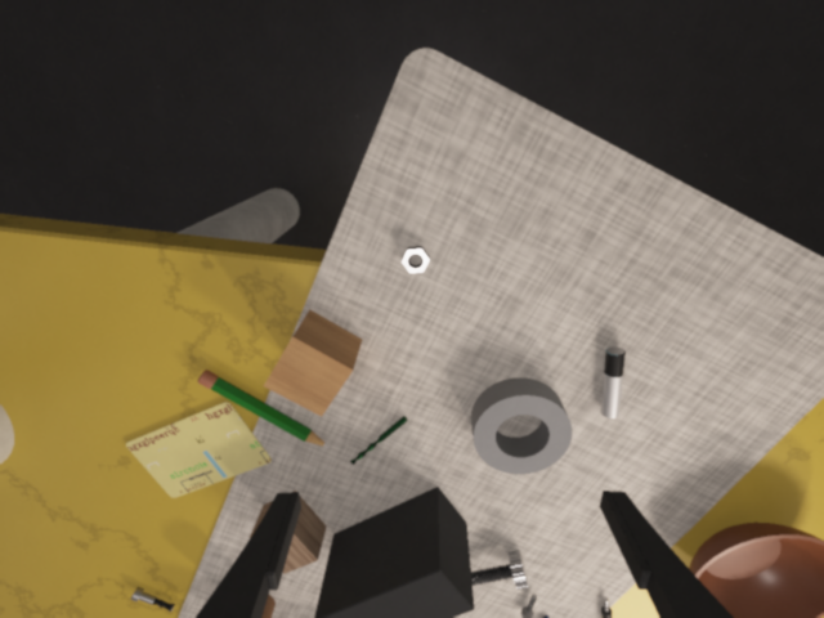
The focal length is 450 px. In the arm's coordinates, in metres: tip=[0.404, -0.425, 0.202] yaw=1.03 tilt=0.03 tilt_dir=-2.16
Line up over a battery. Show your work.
Battery: at (613, 381)
Spot straight below the gripper: (440, 311)
Error right in the image: about 0.101 m
Error up in the image: about -0.040 m
Image right, in the arm's axes = (cos(yaw), sin(yaw)) = (cos(1.03), sin(1.03)) = (0.515, 0.857)
Image up, in the arm's axes = (-sin(yaw), cos(yaw)) = (-0.857, 0.515)
Move = error right * image right + error up * image up = 0.101 * (0.515, 0.857) + (-0.040) * (-0.857, 0.515) = (0.086, 0.066) m
Goal = tip + move = (0.404, -0.425) + (0.086, 0.066) = (0.490, -0.359) m
Distance to move = sqrt(0.086^2 + 0.066^2) = 0.108 m
Lined up to begin with (within 0.02 m)? 0.108 >= 0.02, so no
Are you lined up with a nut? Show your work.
Nut: at (412, 267)
Spot straight below the gripper: (440, 311)
Error right in the image: about -0.016 m
Error up in the image: about 0.028 m
Image right, in the arm's axes = (cos(yaw), sin(yaw)) = (cos(1.03), sin(1.03)) = (0.515, 0.857)
Image up, in the arm's axes = (-sin(yaw), cos(yaw)) = (-0.857, 0.515)
Move = error right * image right + error up * image up = -0.016 * (0.515, 0.857) + 0.028 * (-0.857, 0.515) = (-0.032, 0.001) m
Goal = tip + move = (0.404, -0.425) + (-0.032, 0.001) = (0.372, -0.424) m
Distance to move = sqrt((-0.032)^2 + 0.001^2) = 0.032 m
Lined up (within 0.02 m)? 0.032 >= 0.02, so no
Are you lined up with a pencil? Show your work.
Pencil: at (259, 407)
Spot straight below the gripper: (440, 311)
Error right in the image: about -0.113 m
Error up in the image: about -0.063 m
Image right, in the arm's axes = (cos(yaw), sin(yaw)) = (cos(1.03), sin(1.03)) = (0.515, 0.857)
Image up, in the arm's axes = (-sin(yaw), cos(yaw)) = (-0.857, 0.515)
Move = error right * image right + error up * image up = -0.113 * (0.515, 0.857) + (-0.063) * (-0.857, 0.515) = (-0.004, -0.129) m
Goal = tip + move = (0.404, -0.425) + (-0.004, -0.129) = (0.400, -0.554) m
Distance to move = sqrt((-0.004)^2 + (-0.129)^2) = 0.129 m
Lined up (within 0.02 m)? 0.129 >= 0.02, so no
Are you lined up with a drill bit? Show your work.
Drill bit: at (381, 438)
Spot straight below the gripper: (440, 311)
Error right in the image: about -0.037 m
Error up in the image: about -0.089 m
Image right, in the arm's axes = (cos(yaw), sin(yaw)) = (cos(1.03), sin(1.03)) = (0.515, 0.857)
Image up, in the arm's axes = (-sin(yaw), cos(yaw)) = (-0.857, 0.515)
Move = error right * image right + error up * image up = -0.037 * (0.515, 0.857) + (-0.089) * (-0.857, 0.515) = (0.057, -0.078) m
Goal = tip + move = (0.404, -0.425) + (0.057, -0.078) = (0.461, -0.503) m
Distance to move = sqrt(0.057^2 + (-0.078)^2) = 0.097 m
Lined up (within 0.02 m)? 0.097 >= 0.02, so no
